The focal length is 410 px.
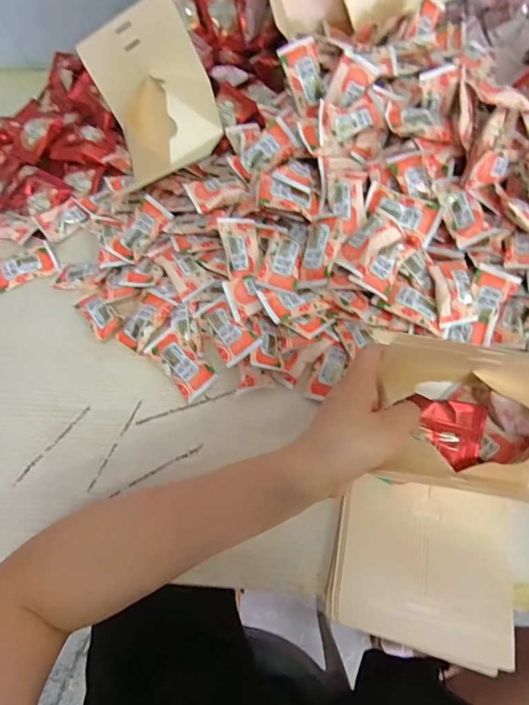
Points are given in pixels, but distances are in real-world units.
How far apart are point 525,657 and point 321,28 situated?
0.837 metres

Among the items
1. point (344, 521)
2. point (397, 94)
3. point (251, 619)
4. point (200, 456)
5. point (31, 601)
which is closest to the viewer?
point (31, 601)

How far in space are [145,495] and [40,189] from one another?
1.380ft

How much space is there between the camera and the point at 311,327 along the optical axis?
1.254 feet

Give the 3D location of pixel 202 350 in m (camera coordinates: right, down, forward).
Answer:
(-0.063, -0.002, 0.416)

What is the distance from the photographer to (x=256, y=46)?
0.533 meters

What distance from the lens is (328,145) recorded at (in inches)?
15.72

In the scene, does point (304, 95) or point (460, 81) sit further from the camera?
point (304, 95)

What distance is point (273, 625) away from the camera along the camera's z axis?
3.009ft

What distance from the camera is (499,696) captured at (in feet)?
1.768

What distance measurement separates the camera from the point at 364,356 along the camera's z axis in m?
0.312

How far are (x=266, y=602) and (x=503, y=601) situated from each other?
0.793m

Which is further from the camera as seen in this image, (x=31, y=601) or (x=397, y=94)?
(x=397, y=94)

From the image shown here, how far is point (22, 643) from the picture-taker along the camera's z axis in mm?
221

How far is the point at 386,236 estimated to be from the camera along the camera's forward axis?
377 millimetres

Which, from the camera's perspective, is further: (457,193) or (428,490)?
(457,193)

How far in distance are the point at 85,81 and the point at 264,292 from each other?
1.287 feet

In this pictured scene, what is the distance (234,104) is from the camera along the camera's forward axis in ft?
1.564

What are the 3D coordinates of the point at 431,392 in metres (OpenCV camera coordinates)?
(0.141, 0.034, 0.345)

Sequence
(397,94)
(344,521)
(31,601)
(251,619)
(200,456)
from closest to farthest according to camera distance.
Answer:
(31,601)
(344,521)
(200,456)
(397,94)
(251,619)

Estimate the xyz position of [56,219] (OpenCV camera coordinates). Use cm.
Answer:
(-24.7, -15.9, 48.3)

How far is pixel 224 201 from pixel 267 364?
0.176 metres

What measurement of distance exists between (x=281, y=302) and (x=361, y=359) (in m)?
0.108
